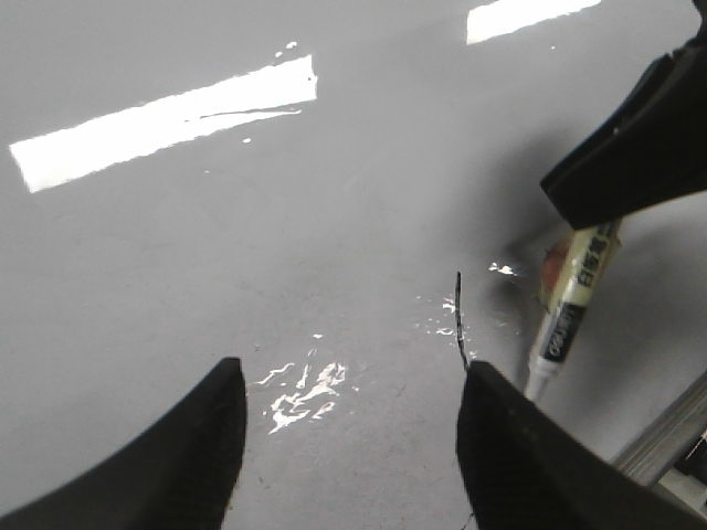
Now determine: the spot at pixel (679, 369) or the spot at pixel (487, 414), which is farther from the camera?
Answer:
My answer is the spot at pixel (679, 369).
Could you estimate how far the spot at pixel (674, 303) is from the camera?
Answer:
The camera is 30 cm from the spot at pixel (674, 303).
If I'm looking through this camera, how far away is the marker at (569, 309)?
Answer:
The depth is 22 cm.
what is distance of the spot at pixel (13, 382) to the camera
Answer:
Depth: 17 cm.
